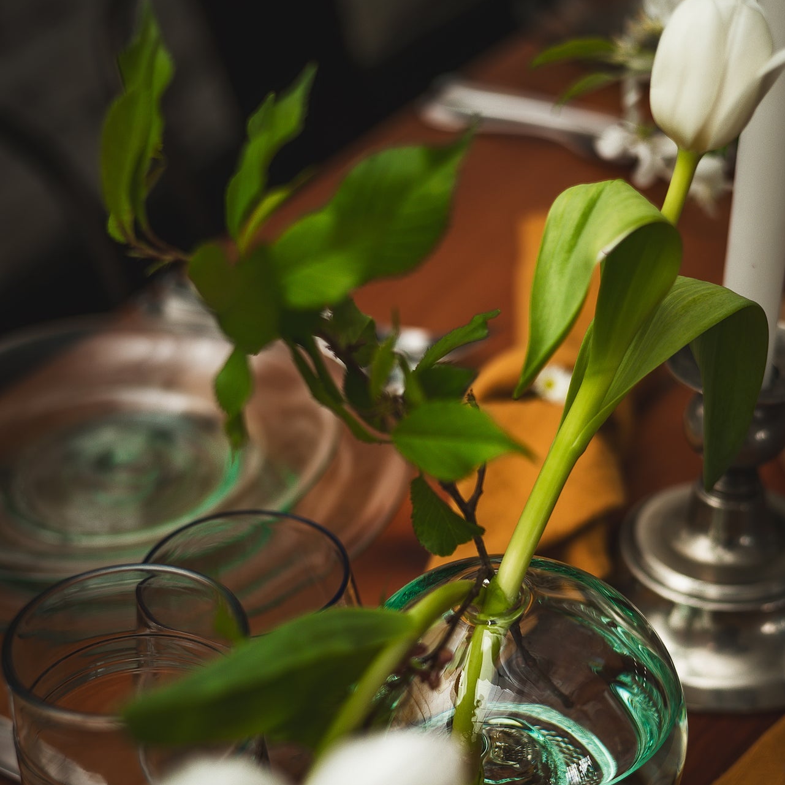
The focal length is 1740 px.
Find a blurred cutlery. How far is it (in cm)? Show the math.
Location: (511, 114)
Endpoints: (421, 98), (612, 122)
Apparent span = sqrt((612 - 421)^2 + (122 - 98)^2) = 193 px
True span ≈ 9.2 cm
Distance = focal length * true span / apparent span = 1740 * 9.2 / 193 = 82.9 cm
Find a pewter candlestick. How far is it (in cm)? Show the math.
Location: (749, 565)
Endpoints: (754, 708), (778, 326)
Apparent span = sqrt((778 - 754)^2 + (708 - 326)^2) = 383 px
True span ≈ 11.6 cm
Distance = focal length * true span / apparent span = 1740 * 11.6 / 383 = 52.7 cm
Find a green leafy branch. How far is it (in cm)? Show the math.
Location: (317, 282)
Endpoints: (126, 47), (481, 529)
Apparent span = sqrt((481 - 126)^2 + (529 - 47)^2) = 599 px
True span ≈ 12.6 cm
Distance = focal length * true span / apparent span = 1740 * 12.6 / 599 = 36.6 cm
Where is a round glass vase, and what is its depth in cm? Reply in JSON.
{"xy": [547, 749], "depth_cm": 45.6}
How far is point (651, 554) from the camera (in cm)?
53.6
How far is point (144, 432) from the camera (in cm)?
64.4
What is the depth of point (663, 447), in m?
0.620
